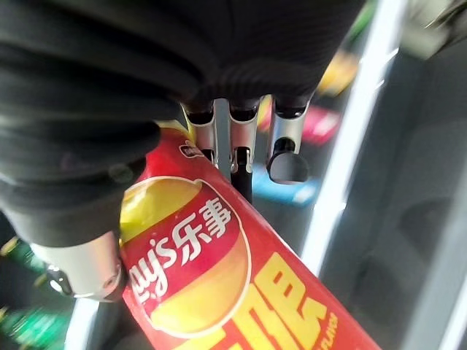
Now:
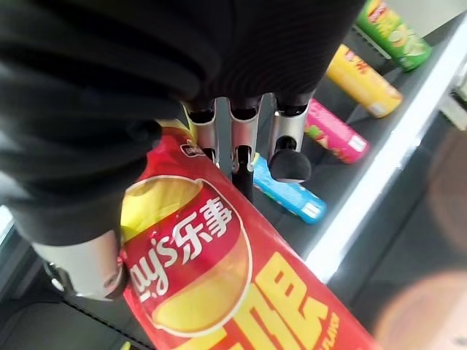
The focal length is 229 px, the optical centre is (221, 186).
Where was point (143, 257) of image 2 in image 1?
moved
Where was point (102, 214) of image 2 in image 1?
on the gripper
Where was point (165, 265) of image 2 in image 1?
moved
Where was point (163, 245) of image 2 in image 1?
moved
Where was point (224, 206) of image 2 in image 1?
moved
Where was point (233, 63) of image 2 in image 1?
on the gripper
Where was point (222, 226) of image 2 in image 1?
moved
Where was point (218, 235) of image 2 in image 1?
moved
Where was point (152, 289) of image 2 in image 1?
moved
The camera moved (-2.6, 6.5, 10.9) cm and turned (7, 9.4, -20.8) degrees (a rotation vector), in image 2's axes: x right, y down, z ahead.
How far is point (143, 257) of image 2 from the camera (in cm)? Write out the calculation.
Match in image 1: it moved, so can't triangulate
Depth by eye: about 9.2 cm
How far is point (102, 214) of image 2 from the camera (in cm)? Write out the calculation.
Match in image 1: it moves with the camera, so can't triangulate
Depth by eye: about 6.6 cm
